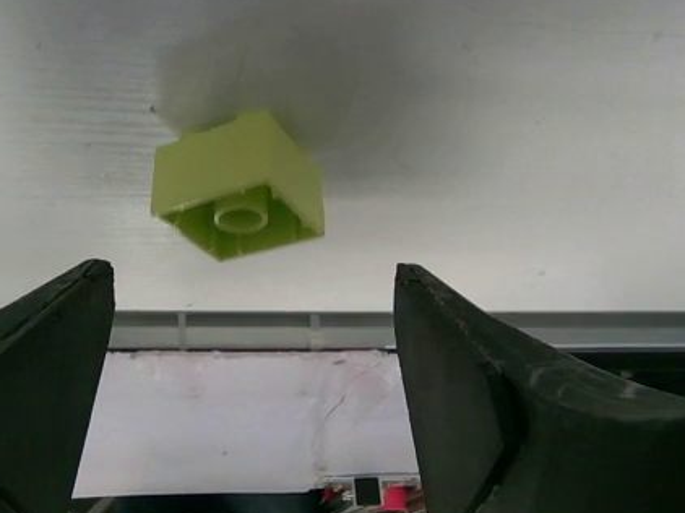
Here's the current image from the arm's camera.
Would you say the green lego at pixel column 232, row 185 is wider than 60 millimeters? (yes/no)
No
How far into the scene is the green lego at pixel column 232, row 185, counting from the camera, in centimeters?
Somewhere near 14.0 centimeters.
